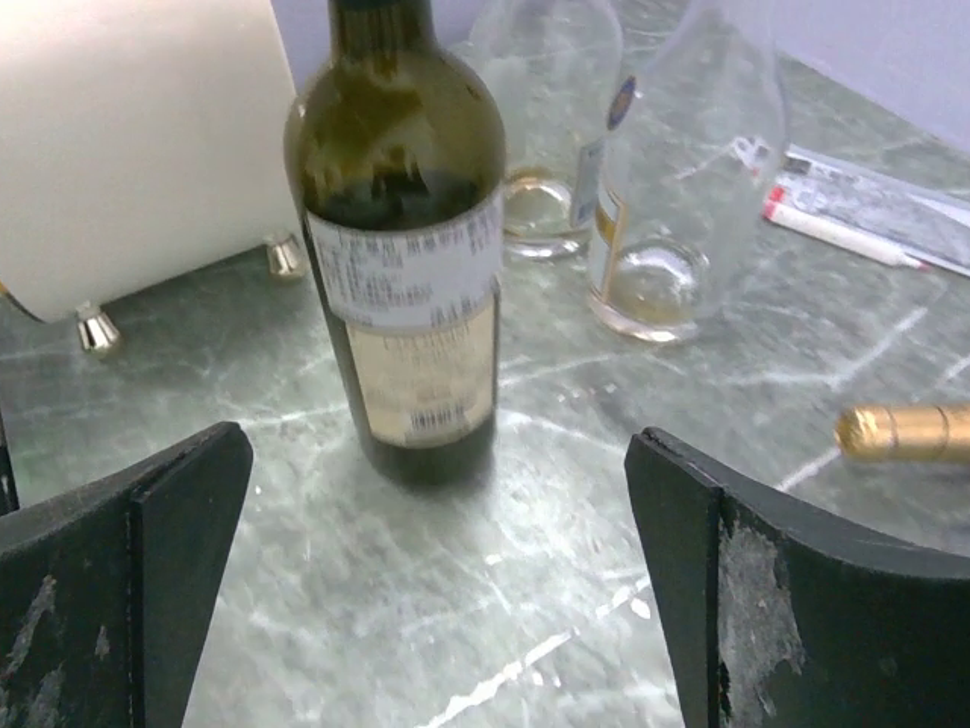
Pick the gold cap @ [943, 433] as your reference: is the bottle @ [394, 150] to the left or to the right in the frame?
Left.

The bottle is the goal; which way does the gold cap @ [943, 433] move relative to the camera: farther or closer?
Closer.

